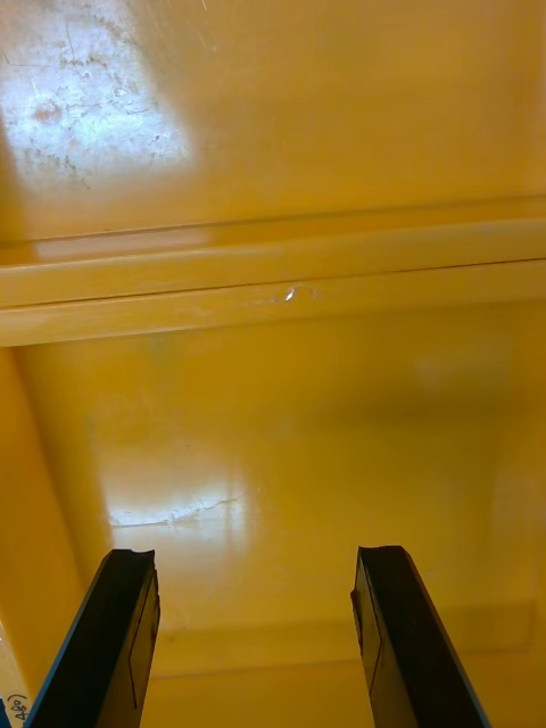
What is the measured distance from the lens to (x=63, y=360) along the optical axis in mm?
243

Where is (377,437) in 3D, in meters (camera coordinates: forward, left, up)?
(0.257, -0.066, -0.049)

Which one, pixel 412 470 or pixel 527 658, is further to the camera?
pixel 527 658

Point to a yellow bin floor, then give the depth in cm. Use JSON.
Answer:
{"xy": [273, 431], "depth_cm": 25.6}

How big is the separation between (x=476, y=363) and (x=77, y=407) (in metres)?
0.223

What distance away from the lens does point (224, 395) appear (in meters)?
0.249

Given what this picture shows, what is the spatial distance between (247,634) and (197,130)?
315 millimetres

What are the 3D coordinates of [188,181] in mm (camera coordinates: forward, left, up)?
(214, 35, 82)

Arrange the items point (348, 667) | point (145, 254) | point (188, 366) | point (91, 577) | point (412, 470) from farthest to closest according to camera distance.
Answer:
1. point (348, 667)
2. point (91, 577)
3. point (412, 470)
4. point (188, 366)
5. point (145, 254)

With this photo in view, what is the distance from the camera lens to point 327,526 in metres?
0.277

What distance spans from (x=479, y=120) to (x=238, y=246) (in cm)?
13.7

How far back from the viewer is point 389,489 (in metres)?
0.269

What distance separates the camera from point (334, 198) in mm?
216

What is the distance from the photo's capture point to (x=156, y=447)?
260mm

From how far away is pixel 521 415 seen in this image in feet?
0.831

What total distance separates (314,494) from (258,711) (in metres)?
0.159

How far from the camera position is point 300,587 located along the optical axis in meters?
0.293

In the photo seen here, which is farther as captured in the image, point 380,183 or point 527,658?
point 527,658
